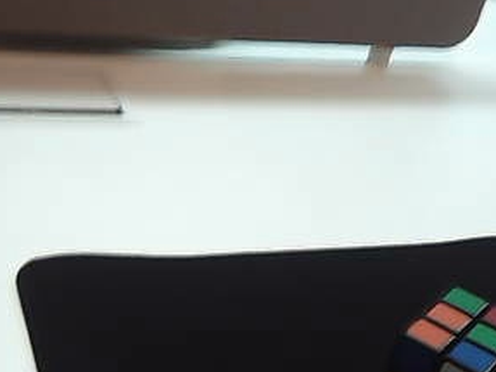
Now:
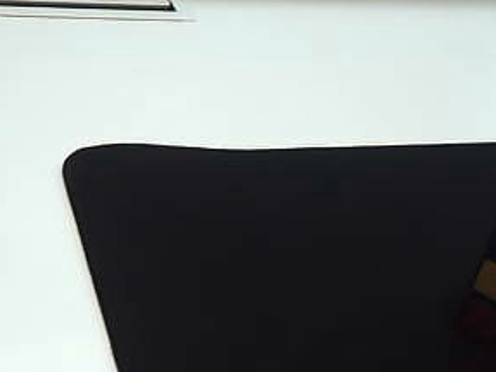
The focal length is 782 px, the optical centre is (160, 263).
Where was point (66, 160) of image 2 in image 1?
[19, 271]
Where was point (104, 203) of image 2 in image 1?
[54, 314]
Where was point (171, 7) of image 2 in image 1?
[119, 110]
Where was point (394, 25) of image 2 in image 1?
[325, 126]
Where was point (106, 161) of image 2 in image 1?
[56, 271]
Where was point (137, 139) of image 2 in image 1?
[85, 247]
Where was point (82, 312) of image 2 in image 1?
out of view
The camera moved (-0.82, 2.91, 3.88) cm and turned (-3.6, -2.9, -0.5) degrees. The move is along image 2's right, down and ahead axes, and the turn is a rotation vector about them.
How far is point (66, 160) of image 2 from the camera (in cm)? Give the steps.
In image 1: (19, 271)
Lens distortion: small
With the camera's turn undone = (19, 271) rotated by (3.6, 2.9, 0.5) degrees = (60, 221)
Shift in y = 221 - 160 = 61 px
Pixels from centre = 221 - 263 = -42 px
Depth = (focal length * move down - pixels from centre * move ahead) / shift = (782 * 2.91 - (-42) * 3.88) / 61 = (2275.62 - (-162.96)) / 61 = 2438.58 / 61 = 40.0 cm
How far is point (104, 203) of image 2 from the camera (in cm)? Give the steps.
In image 1: (54, 314)
Lens distortion: small
With the camera's turn undone = (54, 314) rotated by (3.6, 2.9, 0.5) degrees = (94, 264)
Shift in y = 264 - 203 = 61 px
Pixels from centre = 264 - 263 = 1 px
Depth = (focal length * move down - pixels from centre * move ahead) / shift = (782 * 2.91 - 1 * 3.88) / 61 = (2275.62 - 3.88) / 61 = 2271.74 / 61 = 37.2 cm
